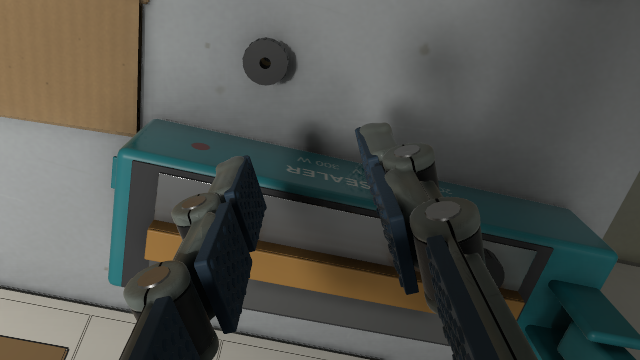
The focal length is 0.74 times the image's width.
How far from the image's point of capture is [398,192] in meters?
0.128

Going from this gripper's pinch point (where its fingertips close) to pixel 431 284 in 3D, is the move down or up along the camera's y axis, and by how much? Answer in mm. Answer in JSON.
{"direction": "down", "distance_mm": 21}

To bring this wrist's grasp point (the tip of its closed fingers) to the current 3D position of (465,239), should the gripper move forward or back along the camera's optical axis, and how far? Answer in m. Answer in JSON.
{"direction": "back", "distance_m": 0.064}

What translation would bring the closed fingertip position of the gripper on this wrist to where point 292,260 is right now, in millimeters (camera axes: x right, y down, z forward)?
(-11, 41, 95)

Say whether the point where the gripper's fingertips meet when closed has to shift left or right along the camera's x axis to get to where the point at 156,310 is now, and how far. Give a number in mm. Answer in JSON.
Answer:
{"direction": "left", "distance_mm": 32}

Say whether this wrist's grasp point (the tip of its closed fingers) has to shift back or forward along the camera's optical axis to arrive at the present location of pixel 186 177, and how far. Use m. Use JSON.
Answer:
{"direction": "forward", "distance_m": 0.088}

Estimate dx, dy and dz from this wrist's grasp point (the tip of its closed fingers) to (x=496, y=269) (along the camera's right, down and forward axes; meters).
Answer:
(0.098, 0.043, 0.084)

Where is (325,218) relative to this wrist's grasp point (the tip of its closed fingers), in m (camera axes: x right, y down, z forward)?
(0.007, 0.017, 0.097)

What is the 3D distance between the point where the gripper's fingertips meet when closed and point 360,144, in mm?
26

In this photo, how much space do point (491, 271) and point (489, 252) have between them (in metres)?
0.010

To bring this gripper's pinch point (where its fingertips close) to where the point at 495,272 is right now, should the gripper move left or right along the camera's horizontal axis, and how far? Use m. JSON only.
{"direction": "right", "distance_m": 0.098}

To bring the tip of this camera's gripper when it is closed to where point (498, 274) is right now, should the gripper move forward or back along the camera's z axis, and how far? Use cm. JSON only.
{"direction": "forward", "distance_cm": 8.5}

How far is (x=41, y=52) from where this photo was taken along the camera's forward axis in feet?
0.937

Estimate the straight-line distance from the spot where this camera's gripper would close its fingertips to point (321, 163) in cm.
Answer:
13.6

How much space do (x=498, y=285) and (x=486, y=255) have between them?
0.063 feet

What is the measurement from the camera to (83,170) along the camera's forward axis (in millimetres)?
327

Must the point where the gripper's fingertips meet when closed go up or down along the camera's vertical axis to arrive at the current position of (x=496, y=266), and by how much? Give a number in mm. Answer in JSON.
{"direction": "down", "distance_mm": 42}

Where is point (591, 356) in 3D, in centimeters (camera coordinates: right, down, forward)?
(14.6, 9.5, 25.7)

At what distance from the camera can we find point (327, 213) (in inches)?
10.49
